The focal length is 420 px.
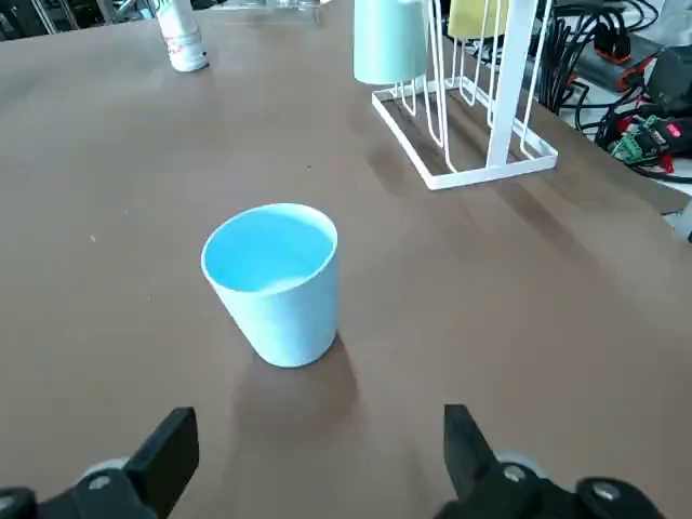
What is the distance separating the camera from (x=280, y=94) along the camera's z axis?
621 mm

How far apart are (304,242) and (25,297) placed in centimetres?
25.2

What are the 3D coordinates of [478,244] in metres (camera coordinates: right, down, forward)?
(0.106, -0.013, 0.339)

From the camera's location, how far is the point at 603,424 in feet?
0.738

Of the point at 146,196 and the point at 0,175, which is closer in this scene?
the point at 146,196

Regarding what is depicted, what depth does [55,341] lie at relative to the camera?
0.307m

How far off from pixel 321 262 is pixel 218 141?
0.326m

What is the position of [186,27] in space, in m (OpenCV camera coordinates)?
(-0.274, -0.399, 0.708)

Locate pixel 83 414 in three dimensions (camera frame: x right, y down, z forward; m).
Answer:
(-0.165, 0.096, 0.261)

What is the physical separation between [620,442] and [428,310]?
13.0 centimetres

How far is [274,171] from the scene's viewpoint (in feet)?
1.500

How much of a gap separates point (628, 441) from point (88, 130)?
69.9cm

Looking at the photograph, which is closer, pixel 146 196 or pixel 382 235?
pixel 382 235

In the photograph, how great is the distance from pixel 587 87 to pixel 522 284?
0.361 metres

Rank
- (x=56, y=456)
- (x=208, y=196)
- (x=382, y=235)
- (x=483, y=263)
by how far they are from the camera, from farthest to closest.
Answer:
(x=208, y=196) > (x=382, y=235) > (x=483, y=263) > (x=56, y=456)

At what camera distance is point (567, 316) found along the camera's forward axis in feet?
0.914

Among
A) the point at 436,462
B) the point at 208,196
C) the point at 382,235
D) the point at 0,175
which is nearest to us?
the point at 436,462

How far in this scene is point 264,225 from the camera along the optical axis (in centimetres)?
27.4

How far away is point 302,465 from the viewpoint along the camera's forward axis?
225 millimetres

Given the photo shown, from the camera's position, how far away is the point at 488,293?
301 millimetres

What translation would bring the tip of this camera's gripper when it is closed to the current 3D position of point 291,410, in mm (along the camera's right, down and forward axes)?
(-25, 34, 94)

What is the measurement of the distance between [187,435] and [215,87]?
656 mm

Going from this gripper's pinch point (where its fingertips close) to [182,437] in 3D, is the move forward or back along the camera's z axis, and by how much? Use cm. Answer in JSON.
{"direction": "back", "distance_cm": 2.7}

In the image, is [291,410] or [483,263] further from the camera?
[483,263]

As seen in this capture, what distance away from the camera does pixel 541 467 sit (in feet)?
0.696

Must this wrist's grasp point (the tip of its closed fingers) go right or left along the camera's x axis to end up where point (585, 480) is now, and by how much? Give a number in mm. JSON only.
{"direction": "right", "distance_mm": 62}

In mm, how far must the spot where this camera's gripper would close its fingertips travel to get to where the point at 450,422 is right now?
50
